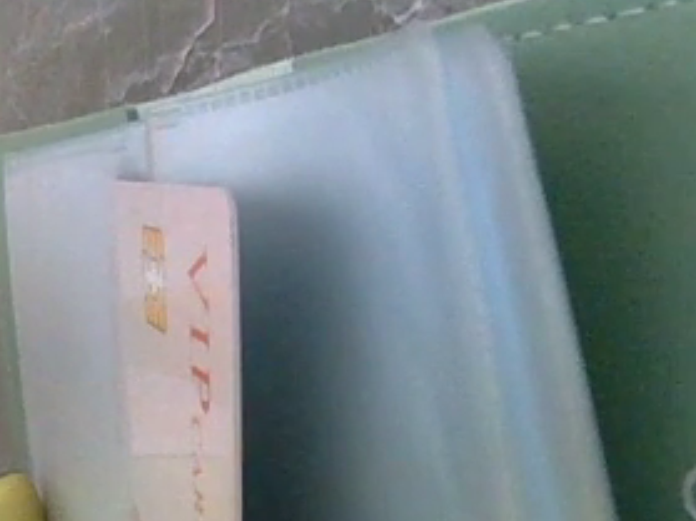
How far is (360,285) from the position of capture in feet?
0.30

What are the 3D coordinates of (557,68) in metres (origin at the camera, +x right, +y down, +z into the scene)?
(0.017, -0.015, 0.081)

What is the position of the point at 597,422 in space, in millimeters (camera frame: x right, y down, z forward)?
(20, 13, 80)

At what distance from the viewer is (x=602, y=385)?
8.0cm

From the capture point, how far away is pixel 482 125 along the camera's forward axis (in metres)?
0.08

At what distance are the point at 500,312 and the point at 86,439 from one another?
88 mm

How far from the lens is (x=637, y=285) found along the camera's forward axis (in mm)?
77

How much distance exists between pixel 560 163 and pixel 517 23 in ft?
0.04

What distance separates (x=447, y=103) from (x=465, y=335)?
0.76 inches

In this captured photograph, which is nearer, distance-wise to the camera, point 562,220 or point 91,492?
point 562,220

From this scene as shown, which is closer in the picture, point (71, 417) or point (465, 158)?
point (465, 158)

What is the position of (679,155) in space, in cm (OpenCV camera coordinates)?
(2.4, -0.8, 7.4)

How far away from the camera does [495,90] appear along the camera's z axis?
0.260 feet

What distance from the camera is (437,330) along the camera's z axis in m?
0.09

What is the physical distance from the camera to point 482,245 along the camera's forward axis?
81mm

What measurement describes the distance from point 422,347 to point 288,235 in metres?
0.02

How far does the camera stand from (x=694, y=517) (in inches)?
2.81

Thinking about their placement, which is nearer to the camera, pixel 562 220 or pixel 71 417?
pixel 562 220

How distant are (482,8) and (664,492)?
4.3cm

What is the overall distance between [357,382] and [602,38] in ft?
0.13

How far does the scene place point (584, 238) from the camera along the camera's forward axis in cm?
8.0
